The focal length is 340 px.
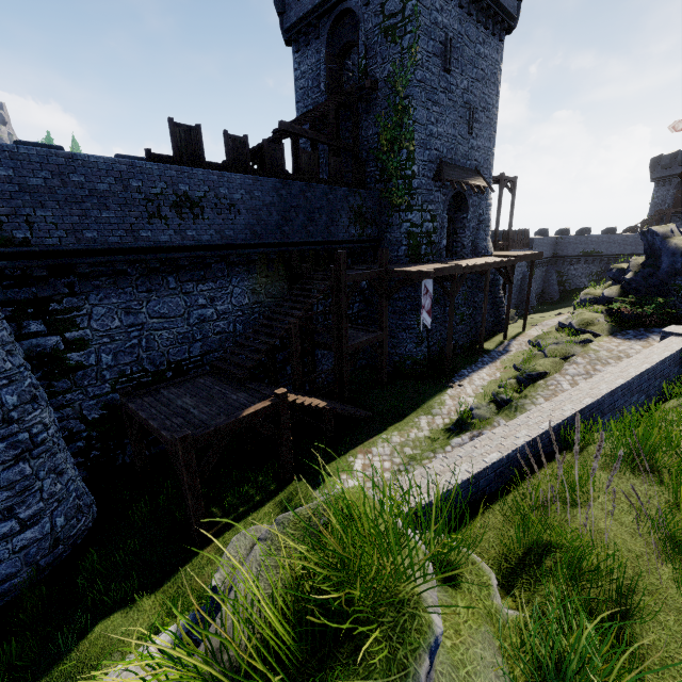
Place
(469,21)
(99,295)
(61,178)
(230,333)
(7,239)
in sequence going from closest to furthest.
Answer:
(7,239) → (61,178) → (99,295) → (230,333) → (469,21)

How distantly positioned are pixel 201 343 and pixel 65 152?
23.3ft

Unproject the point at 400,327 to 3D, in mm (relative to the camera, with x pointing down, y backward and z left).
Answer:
(-740, -18953, -3287)

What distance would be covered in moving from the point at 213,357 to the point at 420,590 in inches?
524

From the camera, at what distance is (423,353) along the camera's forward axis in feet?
63.5

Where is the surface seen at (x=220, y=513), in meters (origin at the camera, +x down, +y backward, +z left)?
(4.92, -9.76, 3.46)

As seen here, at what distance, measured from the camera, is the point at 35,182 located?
8938 millimetres

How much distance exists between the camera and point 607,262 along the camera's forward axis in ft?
152

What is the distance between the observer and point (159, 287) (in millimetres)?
12109

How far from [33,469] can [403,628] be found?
9885 millimetres

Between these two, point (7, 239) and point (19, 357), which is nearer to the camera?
point (19, 357)

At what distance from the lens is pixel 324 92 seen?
20922 mm

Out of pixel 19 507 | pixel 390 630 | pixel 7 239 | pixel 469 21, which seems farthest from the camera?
pixel 469 21

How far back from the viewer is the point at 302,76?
22.2 m

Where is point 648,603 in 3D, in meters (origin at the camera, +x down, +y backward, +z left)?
(2.23, -2.90, -2.61)

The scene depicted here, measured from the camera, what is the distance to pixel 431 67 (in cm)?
1753

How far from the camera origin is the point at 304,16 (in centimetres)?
2042

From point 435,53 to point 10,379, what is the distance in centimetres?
2223

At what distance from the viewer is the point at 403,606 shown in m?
2.05

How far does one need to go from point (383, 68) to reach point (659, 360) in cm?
1850

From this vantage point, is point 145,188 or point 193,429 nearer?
point 193,429

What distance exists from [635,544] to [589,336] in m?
16.4

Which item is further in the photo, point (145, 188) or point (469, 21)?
point (469, 21)
